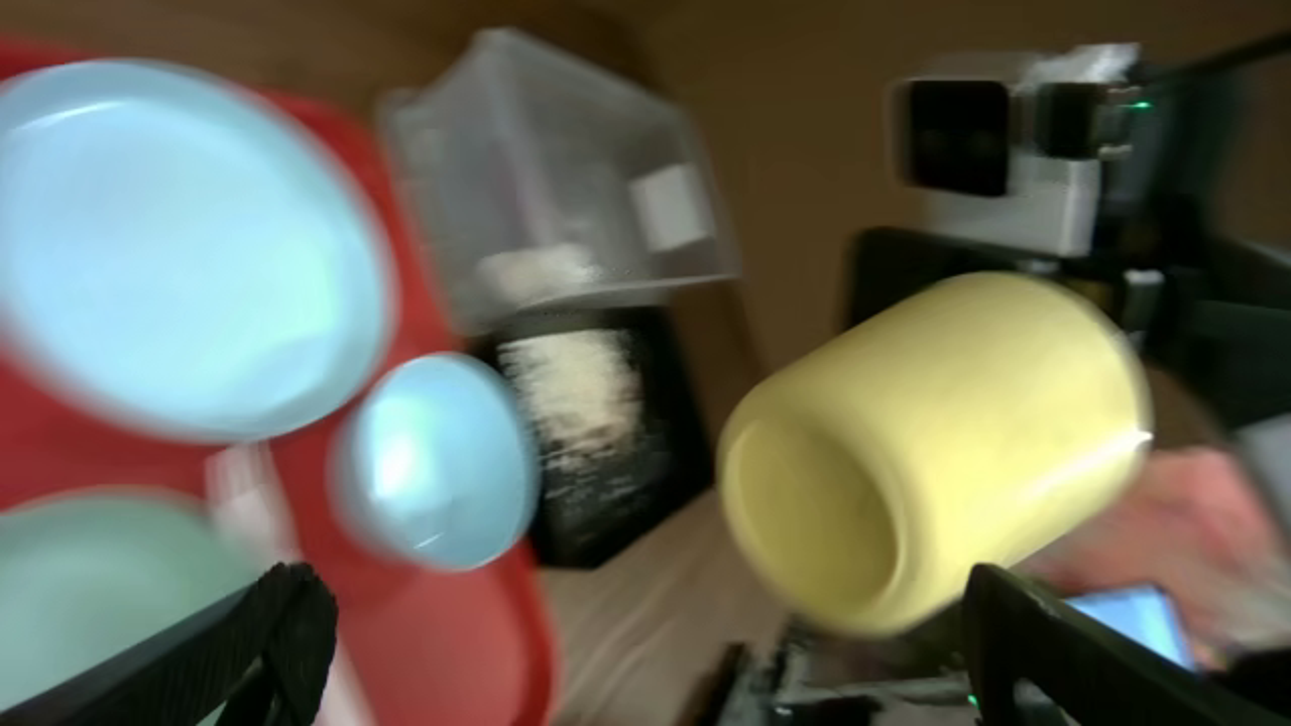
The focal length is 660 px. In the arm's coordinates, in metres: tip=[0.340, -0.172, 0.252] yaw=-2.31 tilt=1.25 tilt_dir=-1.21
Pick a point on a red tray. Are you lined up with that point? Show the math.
Red tray: at (446, 634)
Going straight down, the gripper lands at: (24, 689)
Offset right in the image ~ 0.180 m
Offset up in the image ~ 0.044 m
Image right, in the arm's axes = (cos(yaw), sin(yaw)) = (cos(-2.31), sin(-2.31)) = (-0.674, -0.739)
Image up, in the arm's axes = (-sin(yaw), cos(yaw)) = (0.739, -0.674)
Move = offset right * image right + offset up * image up = 0.180 * (-0.674, -0.739) + 0.044 * (0.739, -0.674) = (-0.089, -0.163) m
Goal = tip + move = (0.340, -0.172) + (-0.089, -0.163) = (0.251, -0.335) m
Length of the move = sqrt((-0.089)**2 + (-0.163)**2) = 0.186 m
Lined up (within 0.02 m)? 0.186 >= 0.02, so no
